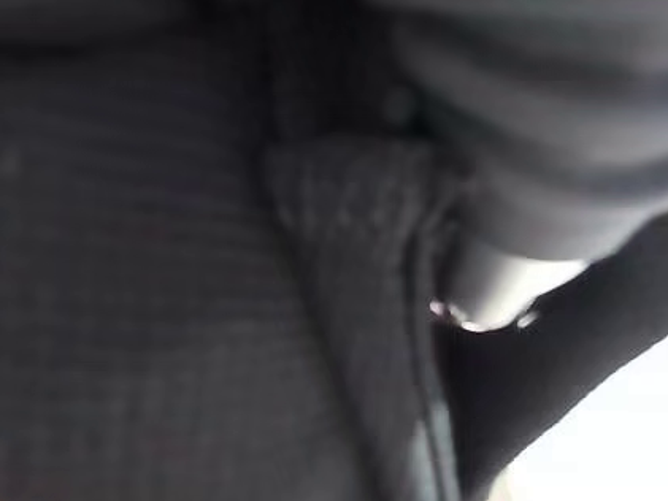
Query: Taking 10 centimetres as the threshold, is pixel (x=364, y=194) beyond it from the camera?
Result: no
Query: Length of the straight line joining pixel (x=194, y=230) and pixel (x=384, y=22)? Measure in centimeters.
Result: about 3.6 centimetres
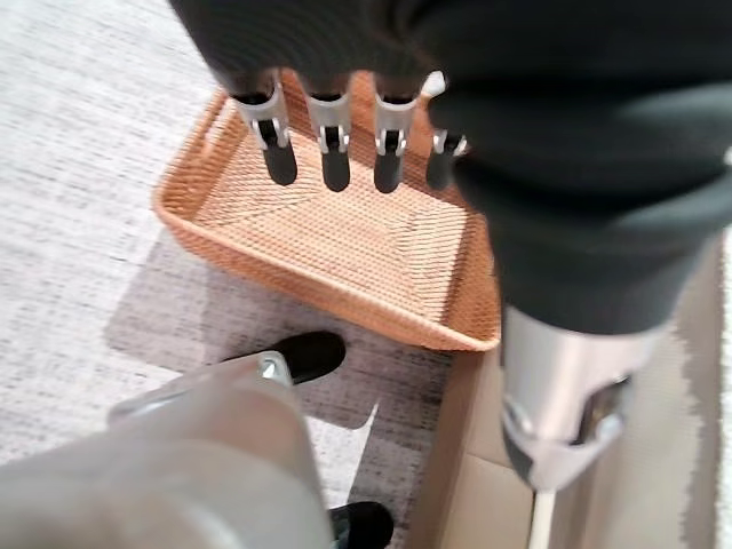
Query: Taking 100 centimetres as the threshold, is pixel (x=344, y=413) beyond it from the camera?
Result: no
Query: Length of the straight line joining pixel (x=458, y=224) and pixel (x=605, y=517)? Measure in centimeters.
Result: about 41.2 centimetres
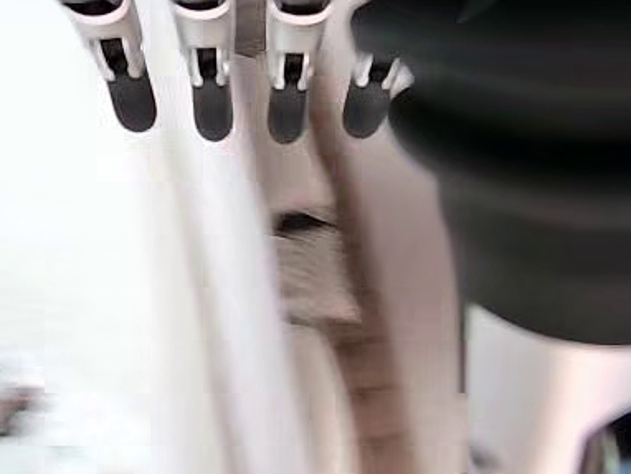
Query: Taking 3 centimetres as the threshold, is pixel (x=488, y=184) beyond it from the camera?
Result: yes
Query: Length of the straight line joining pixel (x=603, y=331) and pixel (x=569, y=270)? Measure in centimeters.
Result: about 1.2 centimetres
